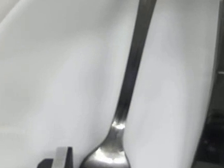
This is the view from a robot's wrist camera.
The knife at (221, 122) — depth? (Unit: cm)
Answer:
Approximately 16.1 centimeters.
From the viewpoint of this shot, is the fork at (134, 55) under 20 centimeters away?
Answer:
yep
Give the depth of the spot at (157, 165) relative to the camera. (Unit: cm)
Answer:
I'd estimate 16.4 centimeters.
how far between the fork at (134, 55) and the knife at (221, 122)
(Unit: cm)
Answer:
Close to 5.0 centimeters.
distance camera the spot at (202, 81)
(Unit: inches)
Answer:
It's 6.5 inches away.
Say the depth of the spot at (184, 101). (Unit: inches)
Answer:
6.5 inches, roughly.
